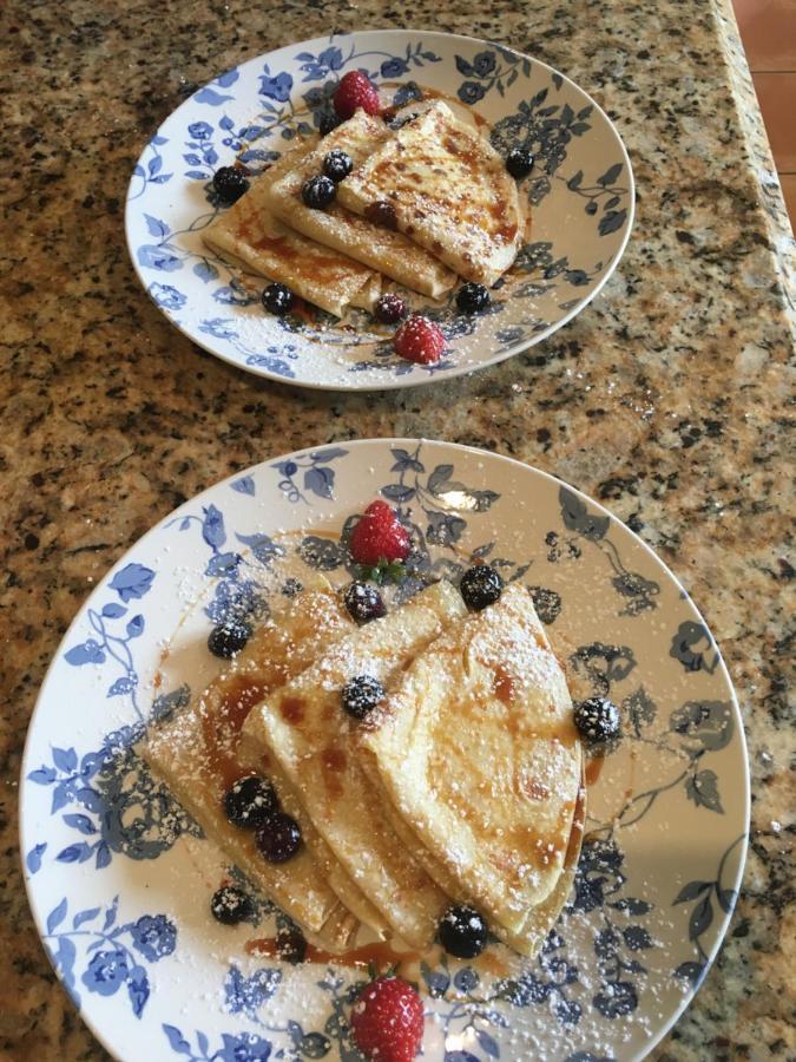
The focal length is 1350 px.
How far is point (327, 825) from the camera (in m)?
0.49
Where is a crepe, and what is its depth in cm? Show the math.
Pixel: (336, 760)
Edge pixels: (350, 636), (396, 933)
Apparent span = √((396 − 350)² + (933 − 636)²) = 301 px
Actual span ≈ 11.3 cm
Distance = focal length × actual span ÷ apparent span = 1350 × 11.3 ÷ 301 = 50.7 cm
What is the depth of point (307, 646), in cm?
53.3
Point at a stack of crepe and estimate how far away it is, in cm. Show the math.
Pixel: (395, 765)
Edge pixels: (162, 726), (579, 814)
Apparent span = √((579 − 162)² + (814 − 726)²) = 426 px
Actual span ≈ 16.0 cm
Distance = focal length × actual span ÷ apparent span = 1350 × 16.0 ÷ 426 = 50.7 cm
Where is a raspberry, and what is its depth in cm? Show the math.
Pixel: (380, 536)
Edge pixels: (374, 563), (386, 502)
Apparent span = √((386 − 374)² + (563 − 502)²) = 62 px
Actual span ≈ 2.6 cm
Distance = focal length × actual span ÷ apparent span = 1350 × 2.6 ÷ 62 = 56.6 cm
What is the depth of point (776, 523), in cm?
57.9
